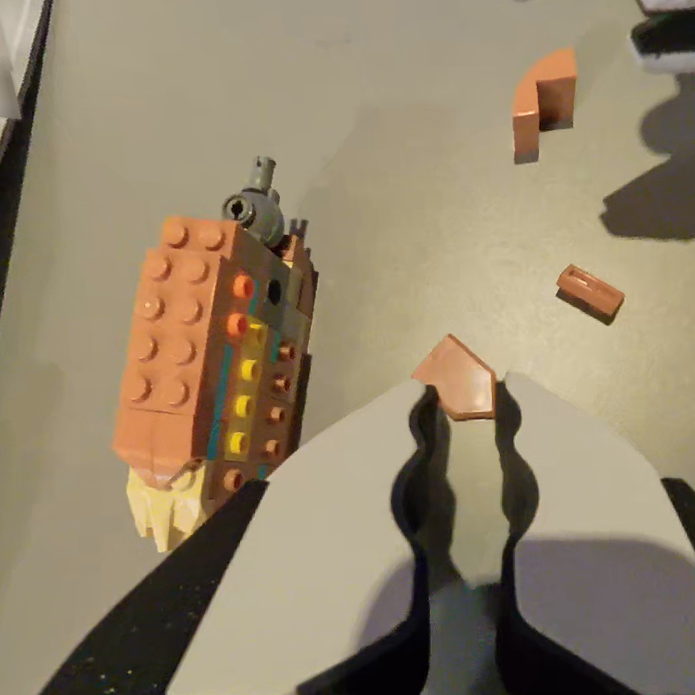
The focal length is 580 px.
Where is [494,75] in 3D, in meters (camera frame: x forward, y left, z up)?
(0.164, -0.042, 0.072)

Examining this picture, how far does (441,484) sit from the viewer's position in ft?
0.466

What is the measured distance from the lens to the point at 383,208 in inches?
6.50

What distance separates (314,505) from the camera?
90 mm

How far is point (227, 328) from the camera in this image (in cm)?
12.7

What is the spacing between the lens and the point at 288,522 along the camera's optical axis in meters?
0.087

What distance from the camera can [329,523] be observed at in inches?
3.37

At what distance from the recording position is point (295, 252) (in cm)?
15.3

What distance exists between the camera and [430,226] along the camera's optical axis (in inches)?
6.28

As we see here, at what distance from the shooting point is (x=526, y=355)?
0.142 metres
